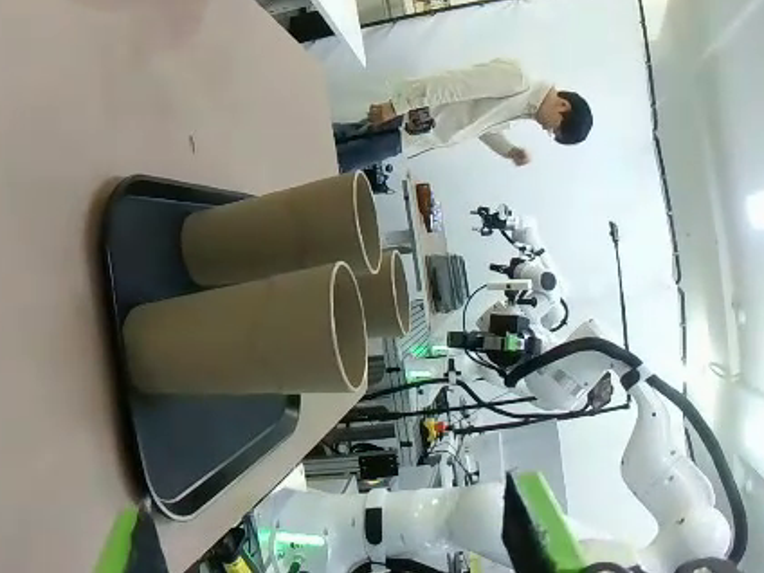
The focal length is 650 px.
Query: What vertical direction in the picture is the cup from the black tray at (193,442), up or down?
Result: Up
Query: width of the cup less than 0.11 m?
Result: Yes
